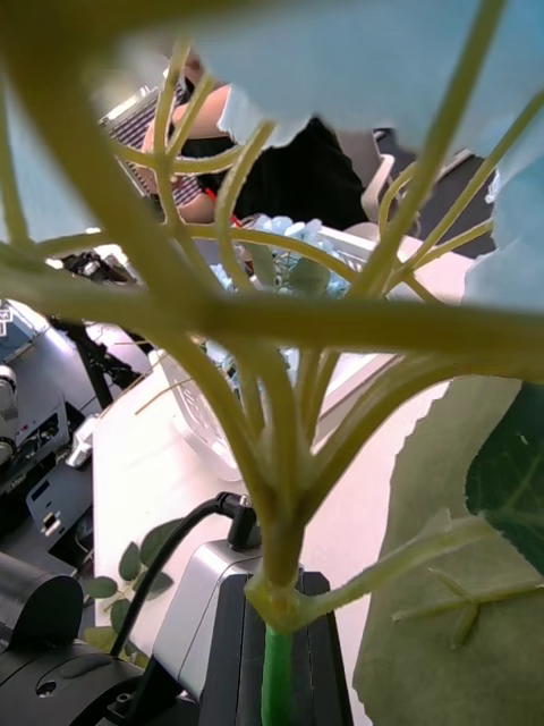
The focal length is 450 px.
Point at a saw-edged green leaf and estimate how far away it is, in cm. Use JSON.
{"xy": [129, 565], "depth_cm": 60.0}
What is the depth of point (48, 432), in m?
2.46
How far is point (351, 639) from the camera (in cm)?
40.3
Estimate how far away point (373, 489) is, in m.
0.50
